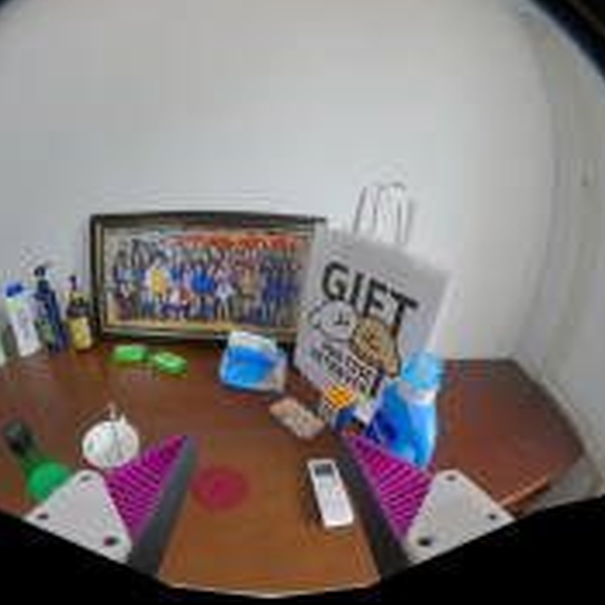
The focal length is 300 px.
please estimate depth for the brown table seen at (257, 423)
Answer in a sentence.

The distance from the camera to the brown table seen at (257, 423) is 55.5 cm.

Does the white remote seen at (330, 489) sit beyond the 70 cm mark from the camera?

No.

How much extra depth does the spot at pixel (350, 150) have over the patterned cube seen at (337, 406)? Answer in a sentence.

From the viewpoint, the spot at pixel (350, 150) is farther than the patterned cube seen at (337, 406) by approximately 16.5 cm.

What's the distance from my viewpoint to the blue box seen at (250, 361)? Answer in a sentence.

The blue box seen at (250, 361) appears at a camera distance of 64.1 cm.

